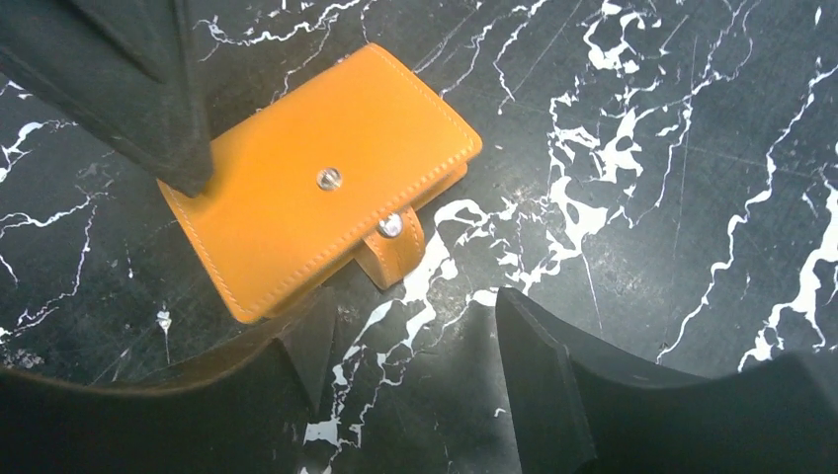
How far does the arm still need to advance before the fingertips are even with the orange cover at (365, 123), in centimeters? 5 cm
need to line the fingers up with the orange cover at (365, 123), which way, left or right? left
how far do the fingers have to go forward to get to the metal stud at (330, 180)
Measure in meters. 0.03 m
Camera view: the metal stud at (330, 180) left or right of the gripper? left
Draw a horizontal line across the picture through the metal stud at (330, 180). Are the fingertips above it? no
